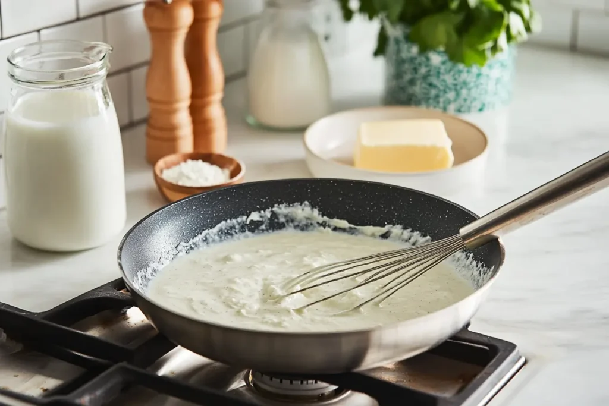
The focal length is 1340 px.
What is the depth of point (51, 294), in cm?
102.1
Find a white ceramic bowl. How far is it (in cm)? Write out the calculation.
Pixel: (439, 182)
Edges: (304, 141), (485, 160)
Span in the image = sqrt((485 - 304)**2 + (160 - 141)**2) = 182 px
Actual span ~ 16.9 cm
Distance from the camera = focal length * actual span / span in the image = 1340 * 16.9 / 182 = 124.4 cm
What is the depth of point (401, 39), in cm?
132.5
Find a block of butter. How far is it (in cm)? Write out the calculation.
Pixel: (403, 145)
Edges: (355, 147), (452, 144)
Span in the image = sqrt((452 - 355)**2 + (147 - 144)**2) = 97 px
Actual span ~ 8.5 cm
Distance from the camera = focal length * actual span / span in the image = 1340 * 8.5 / 97 = 117.4 cm
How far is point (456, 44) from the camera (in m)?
1.27
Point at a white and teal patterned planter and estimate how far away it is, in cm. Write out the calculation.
Pixel: (444, 78)
Edges: (385, 68), (511, 90)
Span in the image = sqrt((511 - 385)**2 + (90 - 68)**2) = 128 px
Actual span ~ 12.7 cm
Distance from the camera = focal length * actual span / span in the image = 1340 * 12.7 / 128 = 133.0 cm
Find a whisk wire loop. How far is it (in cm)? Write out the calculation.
Pixel: (380, 270)
Edges: (283, 296), (464, 246)
Span in the image = sqrt((464 - 283)**2 + (296 - 246)**2) = 188 px
Actual span ~ 13.5 cm
Distance from the camera = focal length * actual span / span in the image = 1340 * 13.5 / 188 = 96.2 cm
